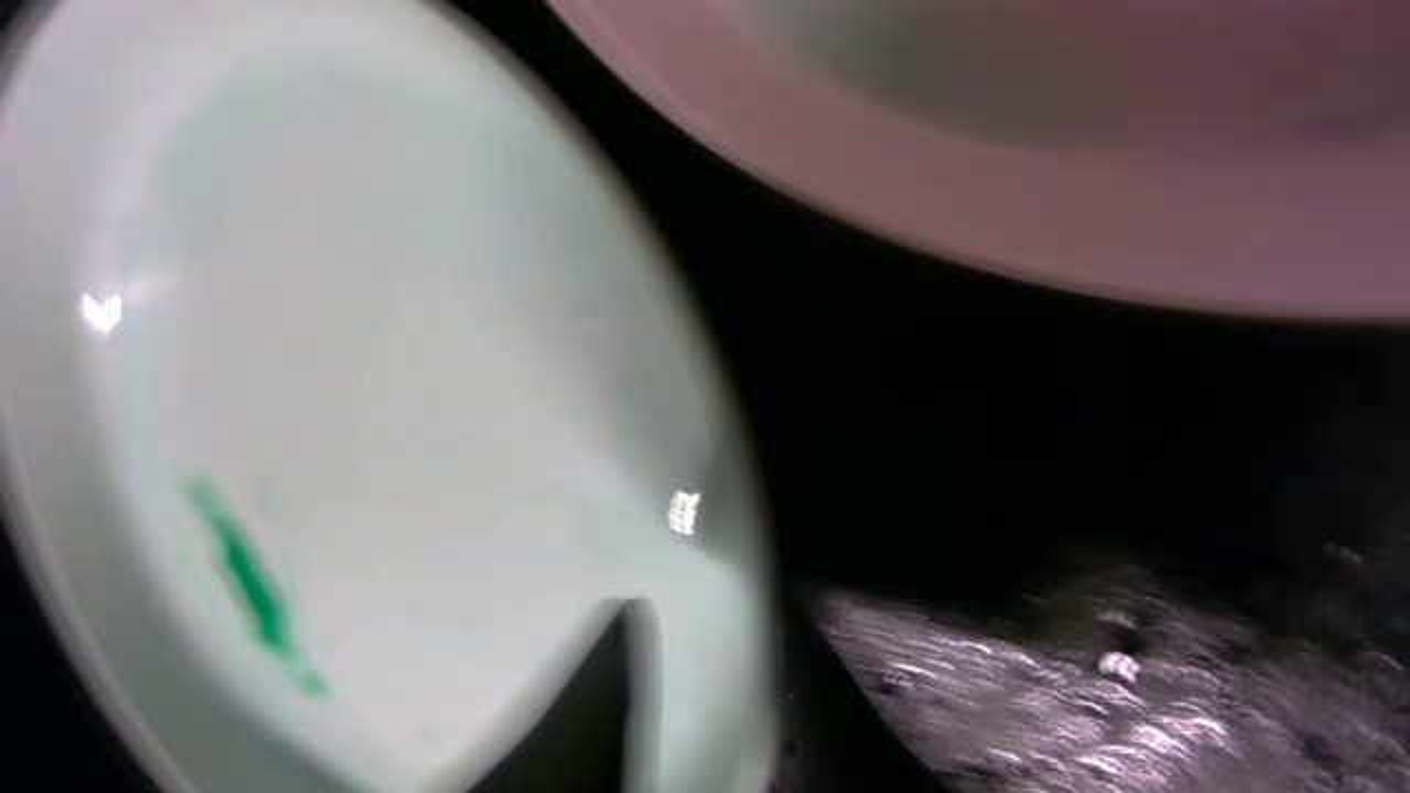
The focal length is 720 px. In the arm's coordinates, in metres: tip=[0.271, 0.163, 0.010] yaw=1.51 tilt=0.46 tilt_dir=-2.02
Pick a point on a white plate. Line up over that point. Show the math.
White plate: at (364, 404)
Going straight down, the gripper lands at: (740, 600)
Offset right in the image: about -0.077 m
Offset up in the image: about 0.021 m
Image right, in the arm's axes = (cos(yaw), sin(yaw)) = (cos(1.51), sin(1.51)) = (0.061, 0.998)
Image up, in the arm's axes = (-sin(yaw), cos(yaw)) = (-0.998, 0.061)
Move = offset right * image right + offset up * image up = -0.077 * (0.061, 0.998) + 0.021 * (-0.998, 0.061) = (-0.026, -0.076) m
Target = tip + move = (0.271, 0.163) + (-0.026, -0.076) = (0.245, 0.087) m
Distance to move = sqrt((-0.026)^2 + (-0.076)^2) = 0.080 m
Lined up to begin with (within 0.02 m)? 0.080 >= 0.02, so no
